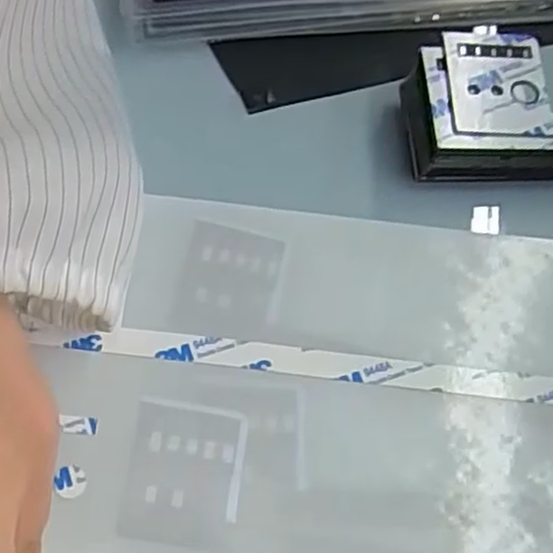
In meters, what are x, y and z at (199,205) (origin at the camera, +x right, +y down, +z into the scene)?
(-0.030, -0.027, 0.256)

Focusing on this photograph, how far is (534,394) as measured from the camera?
246mm

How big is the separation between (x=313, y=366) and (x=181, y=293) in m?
0.053

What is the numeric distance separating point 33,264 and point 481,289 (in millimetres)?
159

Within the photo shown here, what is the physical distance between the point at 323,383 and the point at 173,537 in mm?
71

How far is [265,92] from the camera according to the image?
284 mm

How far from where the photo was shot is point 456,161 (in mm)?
261

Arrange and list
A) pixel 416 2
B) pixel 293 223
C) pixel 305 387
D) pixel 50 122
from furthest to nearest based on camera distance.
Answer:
pixel 416 2 → pixel 293 223 → pixel 305 387 → pixel 50 122

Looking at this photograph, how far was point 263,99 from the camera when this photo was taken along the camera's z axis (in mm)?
283

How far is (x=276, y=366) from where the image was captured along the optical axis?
0.775ft

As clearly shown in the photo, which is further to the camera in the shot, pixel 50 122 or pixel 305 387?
pixel 305 387

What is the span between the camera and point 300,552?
214 mm

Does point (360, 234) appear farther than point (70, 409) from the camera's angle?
Yes

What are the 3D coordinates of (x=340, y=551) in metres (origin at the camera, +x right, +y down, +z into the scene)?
(0.020, 0.087, 0.216)

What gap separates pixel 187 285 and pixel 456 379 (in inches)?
3.90

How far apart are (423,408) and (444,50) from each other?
0.134 metres

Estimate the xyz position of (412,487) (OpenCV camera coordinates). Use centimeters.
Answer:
(4.4, 6.9, 22.8)

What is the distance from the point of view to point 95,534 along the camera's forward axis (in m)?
0.206

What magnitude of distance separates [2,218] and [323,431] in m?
0.123

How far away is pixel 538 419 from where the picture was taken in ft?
0.796

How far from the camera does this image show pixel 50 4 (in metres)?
0.239

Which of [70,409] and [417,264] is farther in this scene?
[417,264]

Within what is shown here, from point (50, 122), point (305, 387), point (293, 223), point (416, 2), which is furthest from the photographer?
point (416, 2)
